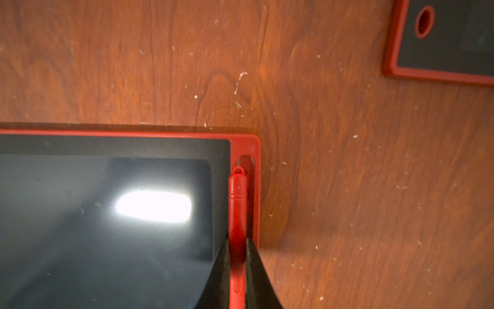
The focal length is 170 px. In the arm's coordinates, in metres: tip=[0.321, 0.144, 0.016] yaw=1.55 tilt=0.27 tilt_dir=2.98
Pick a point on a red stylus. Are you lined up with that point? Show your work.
Red stylus: pixel (237, 208)
Going straight down, the gripper lands at: (240, 245)
Error right in the picture ≈ -0.003 m
Error up in the picture ≈ 0.028 m
Picture right, in the arm's axes = (cos(yaw), sin(yaw)) = (cos(1.55), sin(1.55)) = (0.021, 1.000)
Picture up, in the arm's axes = (-sin(yaw), cos(yaw)) = (-1.000, 0.021)
Move = error right · picture right + error up · picture up = -0.003 · (0.021, 1.000) + 0.028 · (-1.000, 0.021) = (-0.028, -0.002) m
New position = tip + move = (0.321, 0.144) + (-0.028, -0.002) = (0.293, 0.142) m
Distance to move = √((-0.028)² + (-0.002)²) = 0.028 m
Lined up (within 0.02 m)? 0.028 ≥ 0.02, so no
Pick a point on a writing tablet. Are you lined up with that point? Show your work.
Writing tablet: pixel (80, 227)
Going straight down, the gripper lands at: (240, 245)
Error right in the picture ≈ -0.088 m
Error up in the picture ≈ 0.011 m
Picture right, in the arm's axes = (cos(yaw), sin(yaw)) = (cos(1.55), sin(1.55)) = (0.021, 1.000)
Picture up, in the arm's axes = (-sin(yaw), cos(yaw)) = (-1.000, 0.021)
Move = error right · picture right + error up · picture up = -0.088 · (0.021, 1.000) + 0.011 · (-1.000, 0.021) = (-0.013, -0.088) m
New position = tip + move = (0.321, 0.144) + (-0.013, -0.088) = (0.308, 0.056) m
Distance to move = √((-0.013)² + (-0.088)²) = 0.089 m
Lined up (within 0.02 m)? 0.089 ≥ 0.02, so no
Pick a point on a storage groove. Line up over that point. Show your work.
Storage groove: pixel (247, 163)
Going straight down, the gripper lands at: (240, 245)
Error right in the picture ≈ 0.002 m
Error up in the picture ≈ 0.046 m
Picture right, in the arm's axes = (cos(yaw), sin(yaw)) = (cos(1.55), sin(1.55)) = (0.021, 1.000)
Picture up, in the arm's axes = (-sin(yaw), cos(yaw)) = (-1.000, 0.021)
Move = error right · picture right + error up · picture up = 0.002 · (0.021, 1.000) + 0.046 · (-1.000, 0.021) = (-0.046, 0.003) m
New position = tip + move = (0.321, 0.144) + (-0.046, 0.003) = (0.275, 0.147) m
Distance to move = √((-0.046)² + 0.003²) = 0.046 m
Lined up already (within 0.02 m)? 0.046 ≥ 0.02, so no
